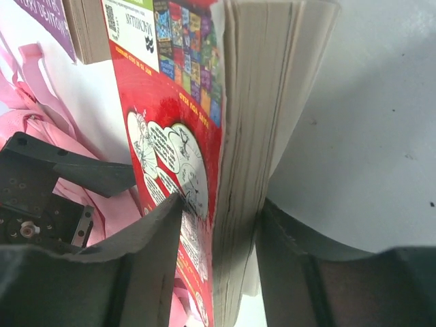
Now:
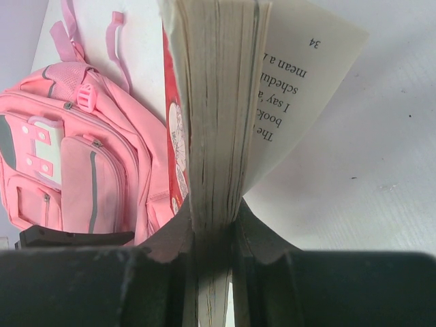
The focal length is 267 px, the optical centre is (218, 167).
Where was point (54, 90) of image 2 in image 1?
hidden
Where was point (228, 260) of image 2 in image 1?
moved
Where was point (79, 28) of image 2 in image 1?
[18, 65]
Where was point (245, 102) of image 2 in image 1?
moved
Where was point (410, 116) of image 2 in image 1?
[433, 204]
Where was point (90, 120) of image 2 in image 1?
hidden
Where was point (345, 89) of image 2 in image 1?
[297, 145]
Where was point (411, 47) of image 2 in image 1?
[410, 62]
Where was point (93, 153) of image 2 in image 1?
hidden
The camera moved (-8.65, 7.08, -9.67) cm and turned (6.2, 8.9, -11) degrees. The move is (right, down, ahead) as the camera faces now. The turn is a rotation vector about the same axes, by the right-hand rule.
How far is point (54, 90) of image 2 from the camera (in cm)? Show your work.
Same point in image 1: hidden, so can't triangulate
Estimated depth ≈ 42.6 cm
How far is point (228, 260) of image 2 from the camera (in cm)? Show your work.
Same point in image 1: it moved, so can't triangulate
Estimated depth ≈ 10.6 cm
